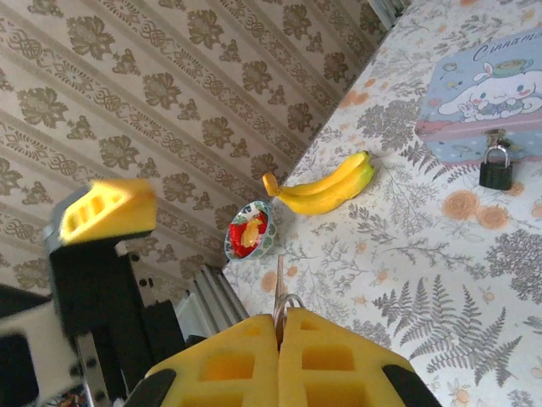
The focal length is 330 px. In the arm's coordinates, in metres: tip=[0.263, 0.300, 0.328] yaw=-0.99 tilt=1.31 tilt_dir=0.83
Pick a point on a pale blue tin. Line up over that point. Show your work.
Pale blue tin: pixel (500, 86)
Going straight down, the gripper lands: below the image
Gap right in the image: about 0.129 m
Gap up in the image: about 0.299 m
Image right, in the arm's axes = (cos(yaw), sin(yaw)) = (cos(-0.99), sin(-0.99)) = (0.549, -0.836)
Image up, in the arm's axes = (-sin(yaw), cos(yaw)) = (0.836, 0.549)
Move = gap right * image right + gap up * image up = 0.129 * (0.549, -0.836) + 0.299 * (0.836, 0.549) = (0.321, 0.056) m
Goal = tip + move = (0.263, 0.300) + (0.321, 0.056) = (0.584, 0.356) m
Distance to move = sqrt(0.321^2 + 0.056^2) = 0.326 m
Lined up to begin with (within 0.02 m)? 0.326 >= 0.02, so no
